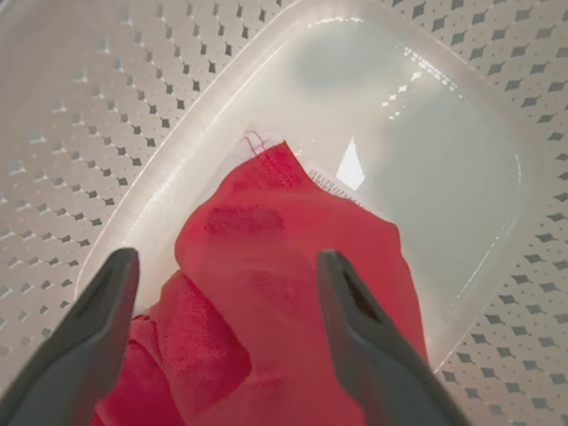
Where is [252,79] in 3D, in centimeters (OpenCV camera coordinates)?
(-1.6, -6.6, 22.6)

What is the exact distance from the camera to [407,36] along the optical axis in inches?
9.20

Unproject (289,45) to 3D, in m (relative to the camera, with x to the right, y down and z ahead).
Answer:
(0.003, -0.083, 0.230)

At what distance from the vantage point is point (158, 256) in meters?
0.205

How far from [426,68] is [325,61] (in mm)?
51

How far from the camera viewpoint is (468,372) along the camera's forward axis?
217 mm

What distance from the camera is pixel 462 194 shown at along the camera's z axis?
0.237m

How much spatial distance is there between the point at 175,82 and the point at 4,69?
85 mm

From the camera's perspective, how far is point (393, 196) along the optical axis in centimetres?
23.2

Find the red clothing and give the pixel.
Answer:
[261, 354]

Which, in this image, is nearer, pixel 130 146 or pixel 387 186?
pixel 130 146

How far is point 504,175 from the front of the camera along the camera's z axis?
0.240 meters

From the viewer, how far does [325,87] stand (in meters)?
0.232

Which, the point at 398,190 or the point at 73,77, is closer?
the point at 73,77

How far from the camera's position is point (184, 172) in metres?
0.220

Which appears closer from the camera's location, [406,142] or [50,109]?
[50,109]

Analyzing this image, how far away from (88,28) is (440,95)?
17.1 centimetres

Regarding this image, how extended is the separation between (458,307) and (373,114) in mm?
105
